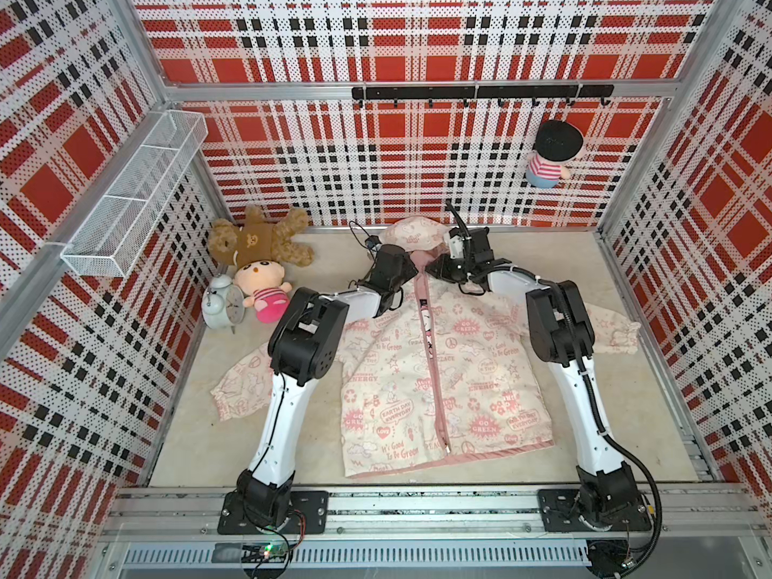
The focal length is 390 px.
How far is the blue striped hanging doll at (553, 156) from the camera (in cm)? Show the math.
True size ≈ 16.7 cm
Edges: (542, 189), (564, 122)
Size in the image = √((564 - 542)² + (189 - 122)²) = 71 px
Distance = focal length × true size / size in the image = 390 × 16.7 / 71 = 91.7 cm
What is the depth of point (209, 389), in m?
0.89
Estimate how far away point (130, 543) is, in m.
0.72
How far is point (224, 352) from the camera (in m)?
0.98
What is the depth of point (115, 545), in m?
0.72
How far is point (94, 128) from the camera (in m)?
0.73
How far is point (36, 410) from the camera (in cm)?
60.8
